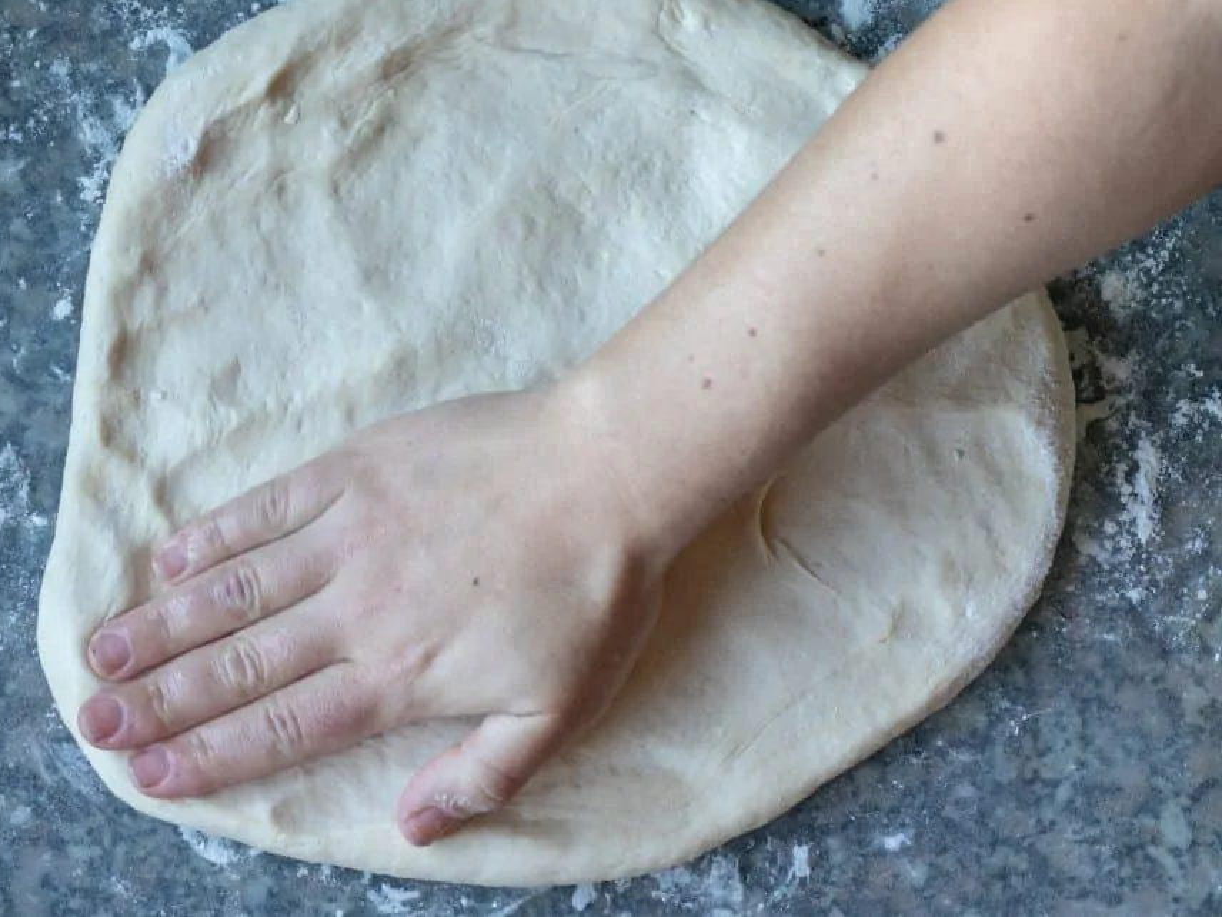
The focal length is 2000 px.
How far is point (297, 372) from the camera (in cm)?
58.7
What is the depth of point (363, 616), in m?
0.552
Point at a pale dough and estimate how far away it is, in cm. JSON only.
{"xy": [507, 277], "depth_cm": 59.1}
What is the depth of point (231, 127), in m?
0.594
